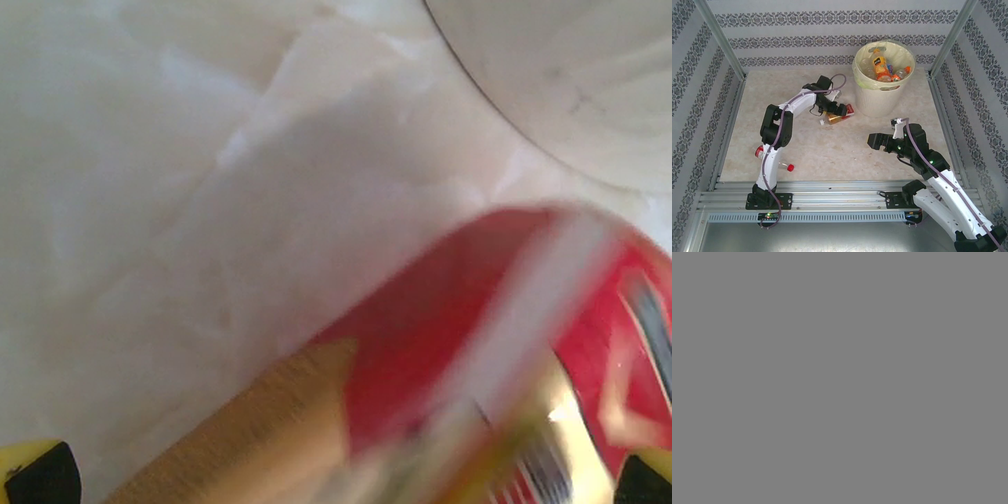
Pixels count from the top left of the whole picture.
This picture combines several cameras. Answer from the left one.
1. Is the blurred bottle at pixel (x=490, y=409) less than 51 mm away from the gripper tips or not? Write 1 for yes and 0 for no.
1
